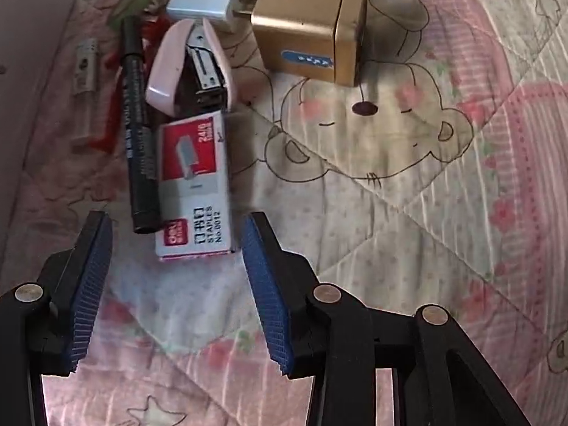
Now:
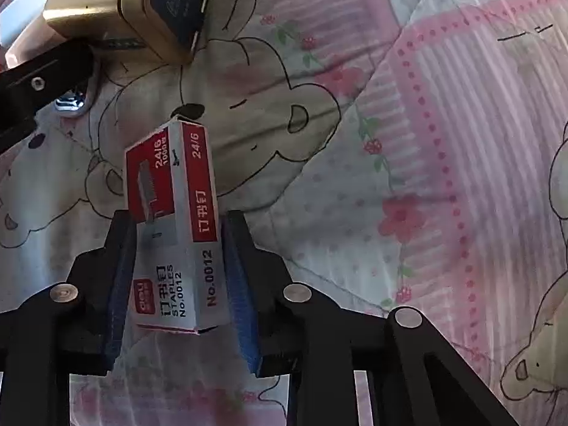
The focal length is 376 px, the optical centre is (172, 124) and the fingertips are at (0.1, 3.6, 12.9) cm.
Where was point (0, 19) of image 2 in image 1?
out of view
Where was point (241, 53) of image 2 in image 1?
[410, 75]
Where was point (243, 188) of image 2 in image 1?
[406, 172]
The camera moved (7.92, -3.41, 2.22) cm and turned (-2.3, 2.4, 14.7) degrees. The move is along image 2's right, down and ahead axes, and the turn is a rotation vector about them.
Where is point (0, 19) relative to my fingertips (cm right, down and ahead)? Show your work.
Same point in image 1: out of view, so can't triangulate
Depth ≈ 21.5 cm
Right of the camera ≈ -11.0 cm
Down from the camera ≈ -6.7 cm
Offset = (right, down, depth) - fingertips = (-11.0, -6.7, 21.5) - (0.1, 3.6, 12.9) = (-11.1, -10.3, 8.6) cm
If I closed now, would that point be between the fingertips? no
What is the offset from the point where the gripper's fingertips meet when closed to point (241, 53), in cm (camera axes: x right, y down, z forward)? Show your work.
Same point in image 1: (410, 75)
Lens distortion: too large to triangulate
Depth ≈ 15.2 cm
Right of the camera = (x - centre x) × depth / focal length = (241 - 172) × 15.2 / 376 = 2.8 cm
Down from the camera = (y - centre y) × depth / focal length = (53 - 124) × 15.2 / 376 = -2.9 cm
Offset = (right, down, depth) - fingertips = (2.8, -2.9, 15.2) - (0.1, 3.6, 12.9) = (2.7, -6.5, 2.3) cm
If I closed now, would that point be between the fingertips? no
